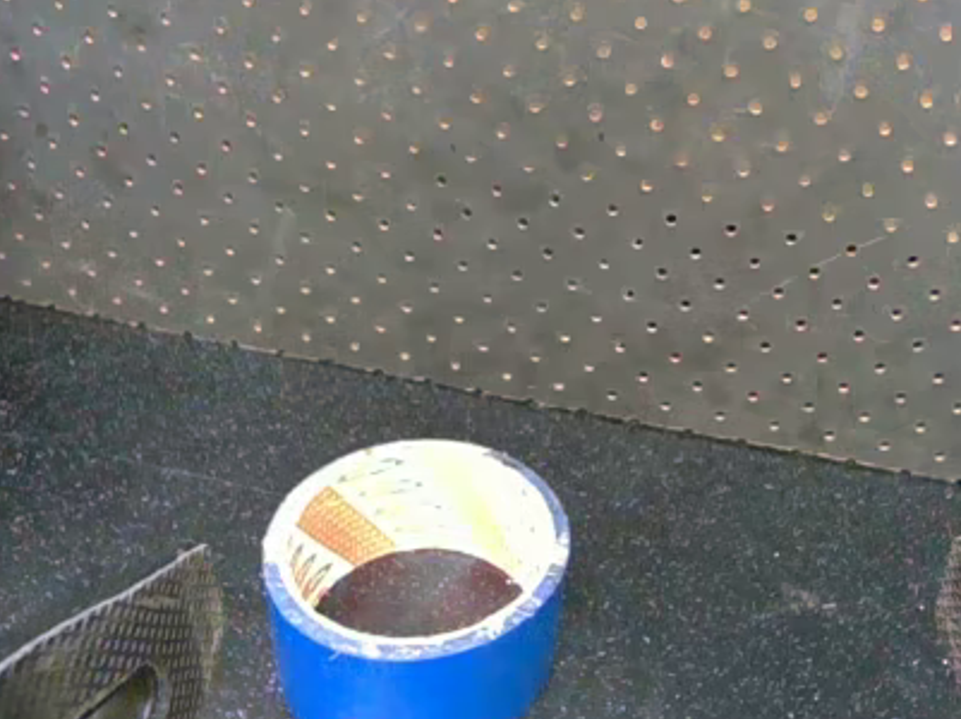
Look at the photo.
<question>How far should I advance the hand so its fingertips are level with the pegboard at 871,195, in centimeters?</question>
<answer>Looking down the gripper's axis, the fingertips are behind the pegboard at 871,195 by 23.3cm.</answer>
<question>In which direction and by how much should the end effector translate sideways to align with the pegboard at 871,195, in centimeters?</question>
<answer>The lateral shift required before the jaws line up with the pegboard at 871,195 is 11.3cm right.</answer>
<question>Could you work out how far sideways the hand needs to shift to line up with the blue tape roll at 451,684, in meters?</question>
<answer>Measured sideways from the fingers, the position of the blue tape roll at 451,684 is 0.036m left.</answer>
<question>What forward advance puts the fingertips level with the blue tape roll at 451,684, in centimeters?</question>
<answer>The gripper's remaining advance to be level with the blue tape roll at 451,684 is 6.2cm.</answer>
